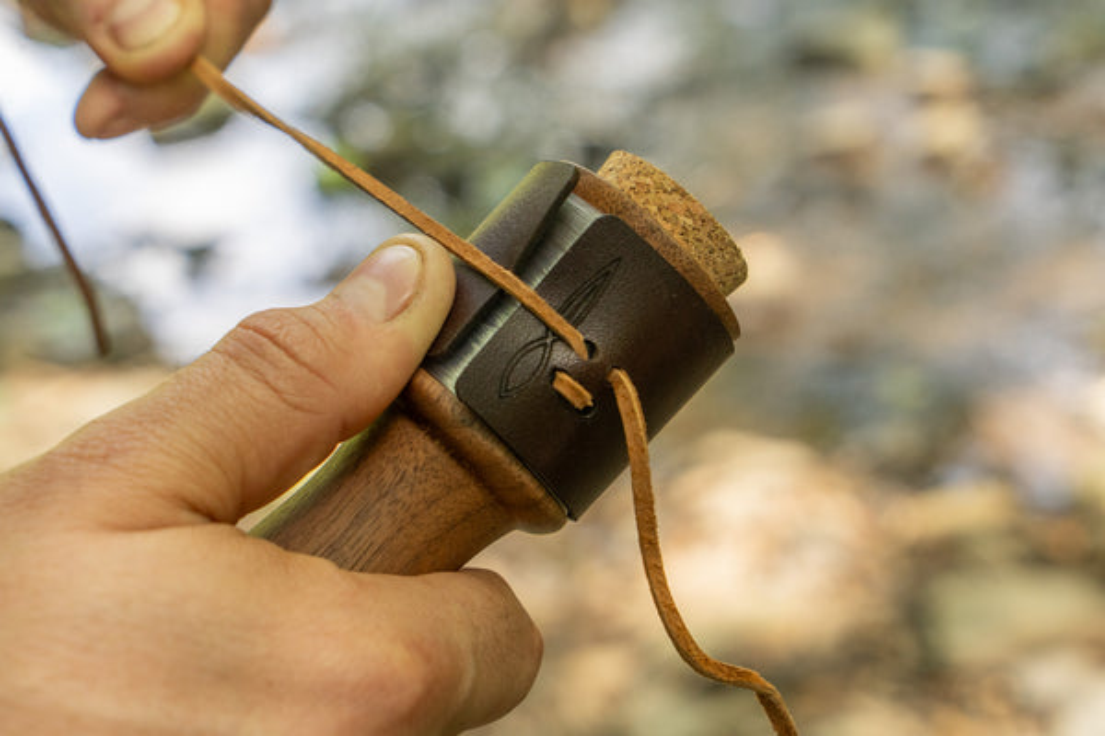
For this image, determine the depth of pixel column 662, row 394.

0.268 metres

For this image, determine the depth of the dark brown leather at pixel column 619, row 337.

0.261 metres

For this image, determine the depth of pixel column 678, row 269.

0.264 metres

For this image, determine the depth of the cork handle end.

0.270 metres

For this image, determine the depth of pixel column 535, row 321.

0.258 metres

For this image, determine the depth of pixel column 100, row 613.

0.230 metres

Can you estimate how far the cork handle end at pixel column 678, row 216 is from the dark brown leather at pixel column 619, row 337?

0.027 metres

